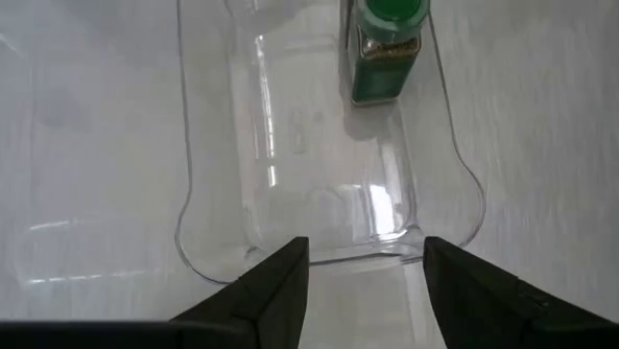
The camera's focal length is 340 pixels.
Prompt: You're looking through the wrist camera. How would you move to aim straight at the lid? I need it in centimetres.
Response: right by 2.1 cm; up by 8.3 cm

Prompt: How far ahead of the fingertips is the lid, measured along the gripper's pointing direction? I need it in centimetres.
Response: 12.2 cm

